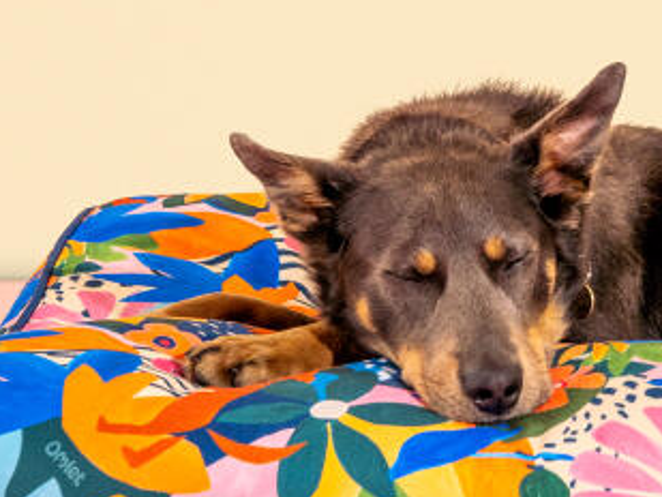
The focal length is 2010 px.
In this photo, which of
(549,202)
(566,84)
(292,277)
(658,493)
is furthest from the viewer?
(566,84)

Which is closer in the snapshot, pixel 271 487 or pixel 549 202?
pixel 271 487

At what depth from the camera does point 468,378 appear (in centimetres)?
312

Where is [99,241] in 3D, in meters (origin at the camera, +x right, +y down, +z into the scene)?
(-0.57, -0.02, 5.05)

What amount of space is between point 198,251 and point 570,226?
152 cm

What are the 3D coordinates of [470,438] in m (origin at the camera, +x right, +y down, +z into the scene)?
(0.22, 0.29, 3.09)

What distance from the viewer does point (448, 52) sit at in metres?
7.10

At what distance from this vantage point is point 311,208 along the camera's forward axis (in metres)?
3.69

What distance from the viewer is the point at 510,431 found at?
3110 millimetres

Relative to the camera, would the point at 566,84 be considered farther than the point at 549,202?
Yes

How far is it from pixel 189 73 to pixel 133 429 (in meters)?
4.24

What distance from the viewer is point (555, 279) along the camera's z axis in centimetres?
365

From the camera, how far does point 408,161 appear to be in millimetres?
3687

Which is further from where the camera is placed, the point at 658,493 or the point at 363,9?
the point at 363,9

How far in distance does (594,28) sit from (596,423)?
4081 millimetres

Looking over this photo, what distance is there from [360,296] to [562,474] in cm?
66

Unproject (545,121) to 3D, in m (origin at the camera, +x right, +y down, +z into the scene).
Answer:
(0.38, -0.22, 3.50)

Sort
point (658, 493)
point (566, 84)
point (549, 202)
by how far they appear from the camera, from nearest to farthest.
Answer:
1. point (658, 493)
2. point (549, 202)
3. point (566, 84)

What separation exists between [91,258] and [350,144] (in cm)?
102

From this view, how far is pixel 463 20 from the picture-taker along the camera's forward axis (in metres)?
7.08

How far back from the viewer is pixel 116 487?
3067mm

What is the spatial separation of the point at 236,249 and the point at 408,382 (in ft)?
5.68

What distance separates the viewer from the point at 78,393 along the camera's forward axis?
10.6ft
